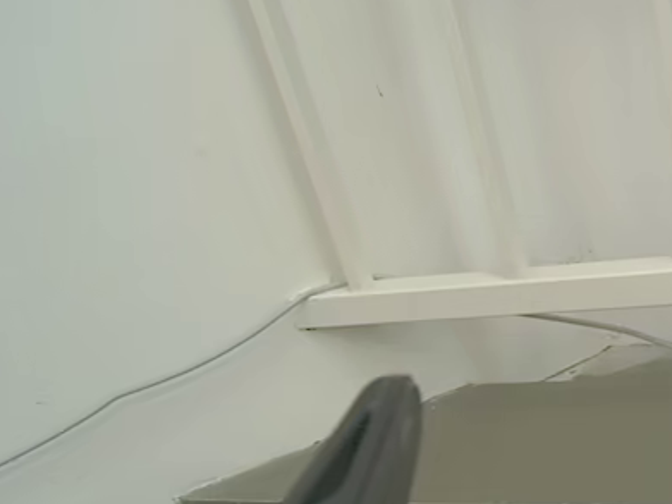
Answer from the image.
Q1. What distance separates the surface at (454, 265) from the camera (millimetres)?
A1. About 1006 mm from the camera.

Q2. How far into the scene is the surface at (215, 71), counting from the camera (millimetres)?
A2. 907 mm or so.

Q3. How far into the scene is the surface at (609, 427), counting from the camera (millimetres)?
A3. Its depth is about 843 mm.

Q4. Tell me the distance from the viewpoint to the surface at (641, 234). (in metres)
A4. Looks like 0.974 m.

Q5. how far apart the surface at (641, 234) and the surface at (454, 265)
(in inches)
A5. That's roughly 9.1 in.

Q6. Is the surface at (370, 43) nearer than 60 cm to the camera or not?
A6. No.

